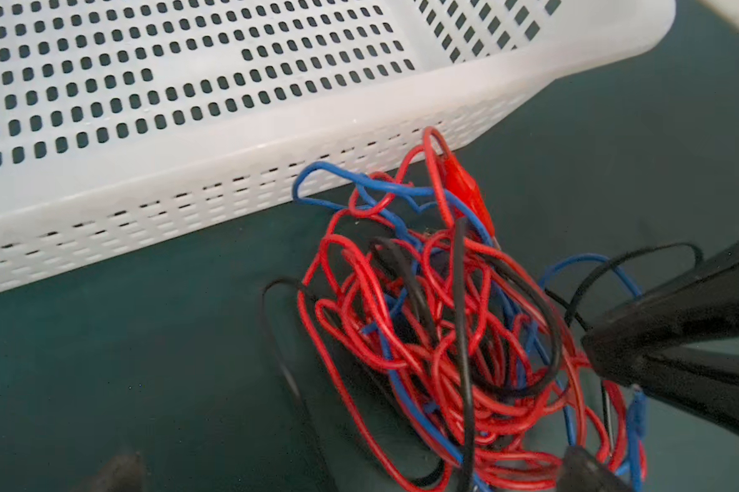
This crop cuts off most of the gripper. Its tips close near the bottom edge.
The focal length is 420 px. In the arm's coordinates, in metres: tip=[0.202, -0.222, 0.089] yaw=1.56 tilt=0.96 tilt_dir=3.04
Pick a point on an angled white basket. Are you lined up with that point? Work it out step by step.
Angled white basket: pixel (65, 67)
Spot straight below the gripper: (313, 478)
Gap right in the picture ≈ -0.143 m
Gap up in the picture ≈ 0.187 m
Picture right, in the arm's axes = (cos(yaw), sin(yaw)) = (cos(1.56), sin(1.56)) = (0.011, 1.000)
Picture up, in the arm's axes = (-sin(yaw), cos(yaw)) = (-1.000, 0.011)
Move = gap right × picture right + gap up × picture up = -0.143 × (0.011, 1.000) + 0.187 × (-1.000, 0.011) = (-0.189, -0.141) m
Target = tip + move = (0.202, -0.222) + (-0.189, -0.141) = (0.013, -0.363) m
Length of the move = √((-0.189)² + (-0.141)²) = 0.236 m
Lined up (within 0.02 m)? 0.236 ≥ 0.02, so no
